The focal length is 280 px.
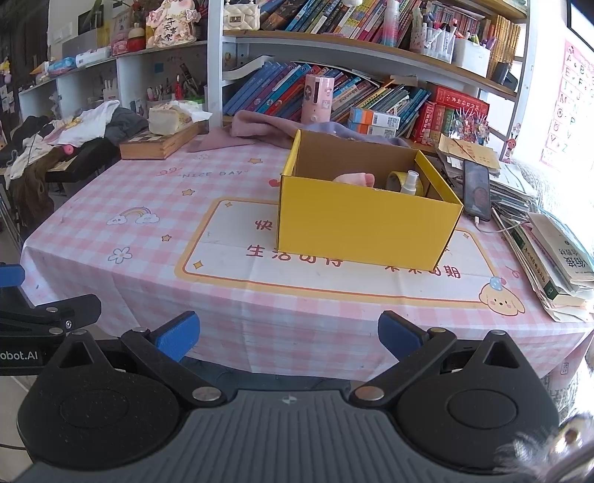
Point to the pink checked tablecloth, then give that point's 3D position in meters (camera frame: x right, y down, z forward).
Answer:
(148, 207), at (-0.256, -0.073, 0.461)

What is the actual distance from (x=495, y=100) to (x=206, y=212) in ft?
3.670

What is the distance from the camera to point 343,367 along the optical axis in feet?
1.246

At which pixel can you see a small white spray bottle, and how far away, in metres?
(410, 182), 0.367 metres

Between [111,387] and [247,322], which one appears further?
[247,322]

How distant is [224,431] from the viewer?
1.75 inches

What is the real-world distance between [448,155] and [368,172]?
0.913 ft

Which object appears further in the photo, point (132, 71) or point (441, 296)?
point (132, 71)

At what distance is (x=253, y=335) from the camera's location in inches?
13.99

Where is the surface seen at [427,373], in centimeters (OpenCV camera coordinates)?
(3.8, 3.5, 6.4)

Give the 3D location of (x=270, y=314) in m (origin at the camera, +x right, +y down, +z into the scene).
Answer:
(-0.021, 0.080, 0.324)

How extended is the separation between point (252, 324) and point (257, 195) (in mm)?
259

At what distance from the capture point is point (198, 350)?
1.372ft

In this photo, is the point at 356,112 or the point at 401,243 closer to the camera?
the point at 401,243

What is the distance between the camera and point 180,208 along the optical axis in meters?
0.464

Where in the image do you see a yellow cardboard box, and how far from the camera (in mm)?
(364, 222), 342 mm

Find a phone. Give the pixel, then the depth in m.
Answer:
(476, 189), 0.526 m

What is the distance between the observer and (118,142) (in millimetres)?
717

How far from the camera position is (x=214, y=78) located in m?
0.680

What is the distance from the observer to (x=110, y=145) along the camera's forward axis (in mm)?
706

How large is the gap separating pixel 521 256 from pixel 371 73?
2.436 ft
